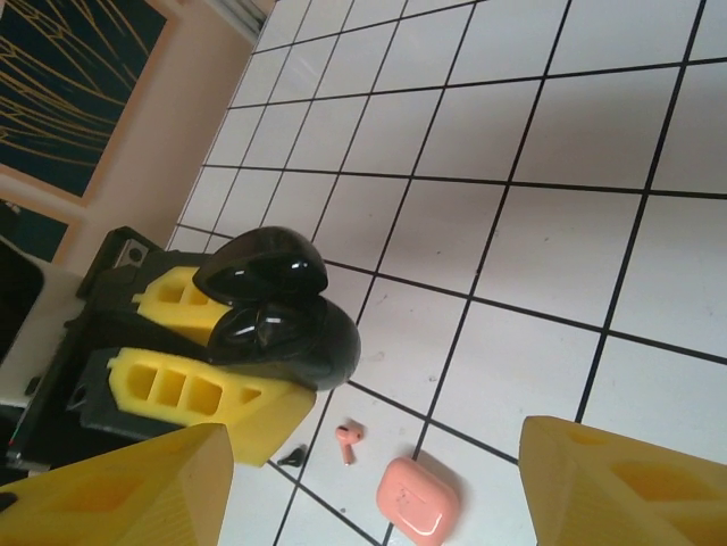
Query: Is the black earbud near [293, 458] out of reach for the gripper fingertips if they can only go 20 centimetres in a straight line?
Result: Yes.
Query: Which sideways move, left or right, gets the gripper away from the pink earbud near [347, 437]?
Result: Right.
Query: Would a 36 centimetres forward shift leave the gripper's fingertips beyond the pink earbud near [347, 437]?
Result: Yes.
